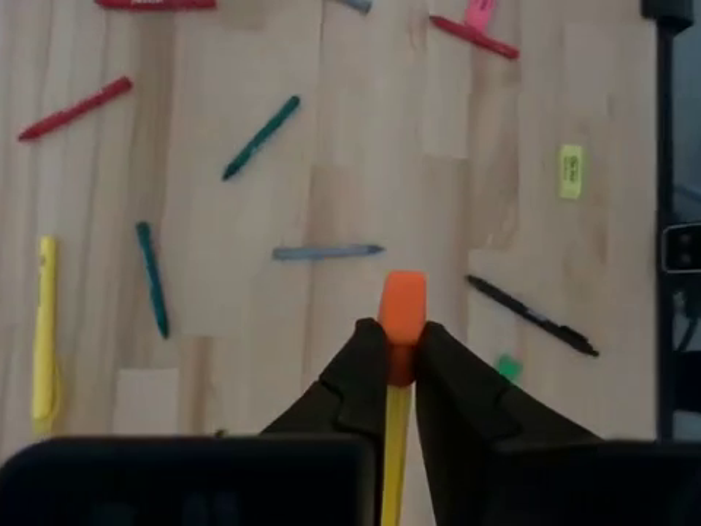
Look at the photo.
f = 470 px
is the gripper right of the yellow pen located at (43, 336)
Yes or no? Yes.
Approach-axis distance from fingertips to the yellow pen located at (43, 336), please. Answer in a sentence. Depth-wise, along the approach, the yellow pen located at (43, 336) lies in front of the fingers by 19.3cm.
